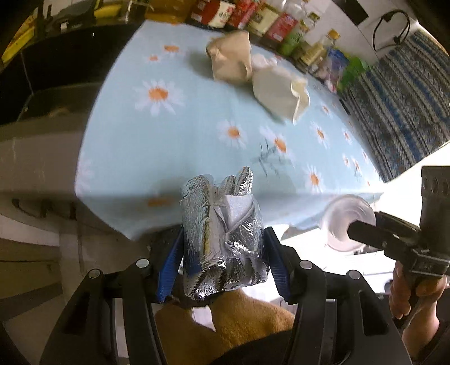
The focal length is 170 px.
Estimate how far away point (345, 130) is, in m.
0.415
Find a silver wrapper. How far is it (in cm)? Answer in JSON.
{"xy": [224, 257], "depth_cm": 8.7}
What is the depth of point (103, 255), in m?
0.706
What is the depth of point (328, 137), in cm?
32.2
